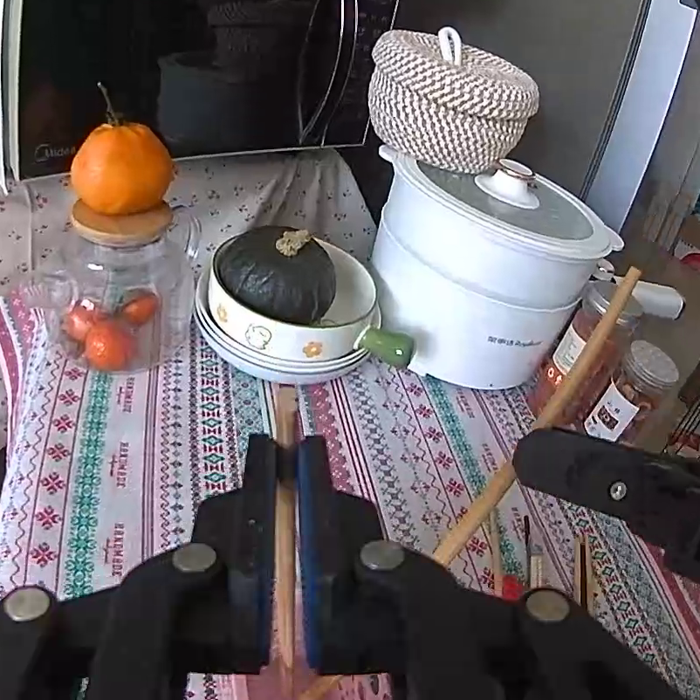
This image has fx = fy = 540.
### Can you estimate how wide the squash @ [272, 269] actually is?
10.3 cm

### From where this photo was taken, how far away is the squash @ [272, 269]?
42.8 cm

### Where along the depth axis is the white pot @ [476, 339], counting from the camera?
45.6 cm

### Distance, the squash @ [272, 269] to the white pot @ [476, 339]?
19.1 cm

